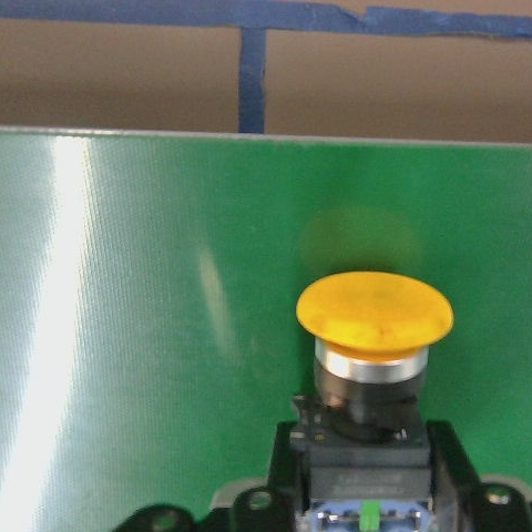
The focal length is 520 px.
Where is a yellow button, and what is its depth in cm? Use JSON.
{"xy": [375, 316], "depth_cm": 13.3}
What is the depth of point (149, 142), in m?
0.14
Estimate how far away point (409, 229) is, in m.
0.15
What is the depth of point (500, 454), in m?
0.17
